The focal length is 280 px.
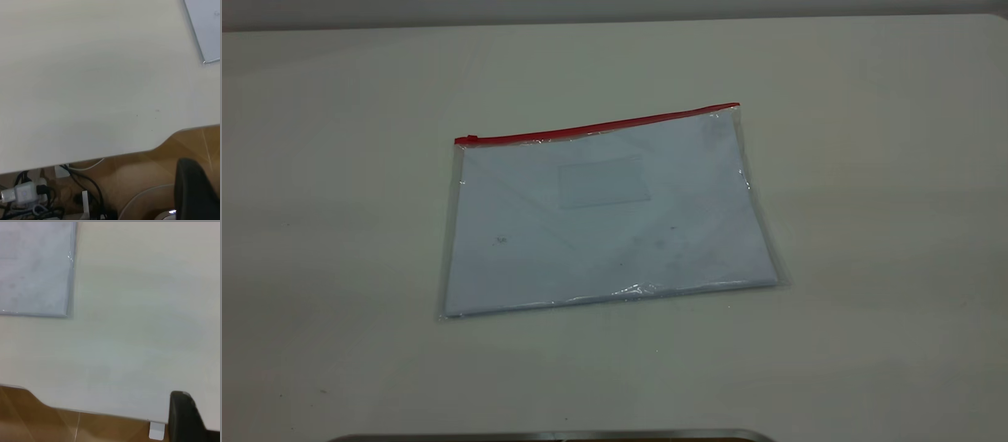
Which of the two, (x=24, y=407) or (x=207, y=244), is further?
(x=24, y=407)

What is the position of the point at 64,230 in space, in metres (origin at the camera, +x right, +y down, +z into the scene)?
(-0.088, -0.199, 0.550)

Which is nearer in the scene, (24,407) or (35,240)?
(35,240)

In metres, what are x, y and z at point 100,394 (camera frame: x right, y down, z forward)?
(-0.015, 0.100, 0.441)

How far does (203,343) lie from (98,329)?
0.18 meters

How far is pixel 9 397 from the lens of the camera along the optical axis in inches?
52.08

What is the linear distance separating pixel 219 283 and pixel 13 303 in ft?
1.21

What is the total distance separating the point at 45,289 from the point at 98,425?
0.91 meters

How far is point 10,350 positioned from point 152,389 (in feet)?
0.80

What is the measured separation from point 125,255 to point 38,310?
0.627ft

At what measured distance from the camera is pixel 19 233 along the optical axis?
549mm

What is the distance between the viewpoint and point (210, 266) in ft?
1.68

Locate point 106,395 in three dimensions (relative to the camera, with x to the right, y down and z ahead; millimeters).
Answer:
(-5, 101, 441)

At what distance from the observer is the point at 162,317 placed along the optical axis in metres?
0.48

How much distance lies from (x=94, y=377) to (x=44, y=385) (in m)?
0.08

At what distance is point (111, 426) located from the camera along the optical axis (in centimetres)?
125.8

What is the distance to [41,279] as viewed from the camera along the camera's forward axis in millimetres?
513

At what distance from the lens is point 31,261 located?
1.728 feet

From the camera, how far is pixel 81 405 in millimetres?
436

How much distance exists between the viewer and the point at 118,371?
0.45 meters

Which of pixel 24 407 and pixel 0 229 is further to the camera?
pixel 24 407
